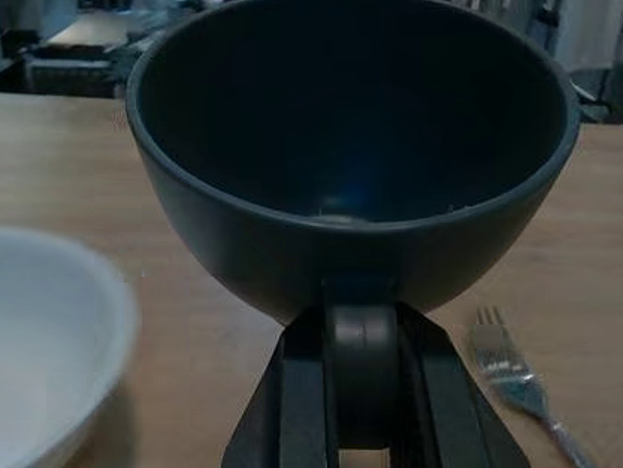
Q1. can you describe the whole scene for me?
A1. a black gripper is holding a dark, rounded container by its near side over a light wood-look tabletop. part of a white bowl shows on the left, and a metal fork lies on the right. the background past the table is blurry and cluttered.

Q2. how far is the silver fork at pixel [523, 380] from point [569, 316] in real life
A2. Roughly 6.5 cm.

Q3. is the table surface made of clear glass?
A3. no, it looks like wood

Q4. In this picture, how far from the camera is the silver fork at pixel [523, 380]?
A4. Roughly 26.5 cm.

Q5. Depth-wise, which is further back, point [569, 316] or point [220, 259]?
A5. Point [569, 316].

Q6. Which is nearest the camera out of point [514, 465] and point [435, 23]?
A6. Point [514, 465].

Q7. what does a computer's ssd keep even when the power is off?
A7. stored files and data

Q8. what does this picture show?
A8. a gripper holds a dark bowl or cup above a wooden table, with other tableware nearby.

